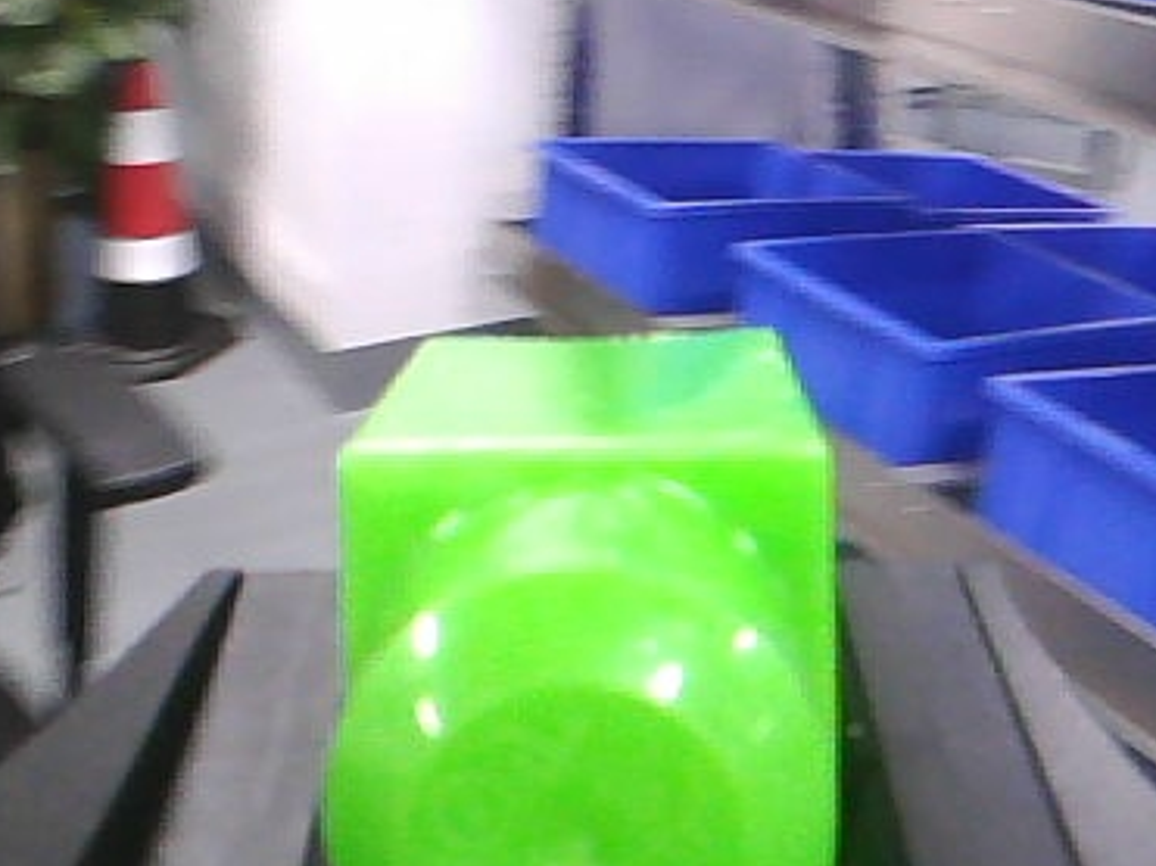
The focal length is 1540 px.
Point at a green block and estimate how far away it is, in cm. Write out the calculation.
Location: (584, 795)
Opposite edges: (350, 688), (833, 688)
Apparent size = 833 − 350 = 483 px
True size ≈ 2.7 cm
Distance = focal length × true size / apparent size = 1540 × 2.7 / 483 = 8.6 cm
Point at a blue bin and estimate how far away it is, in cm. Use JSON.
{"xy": [867, 359], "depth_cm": 165.5}
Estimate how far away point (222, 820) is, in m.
0.087
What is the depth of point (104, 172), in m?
3.272
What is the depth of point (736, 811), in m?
0.082
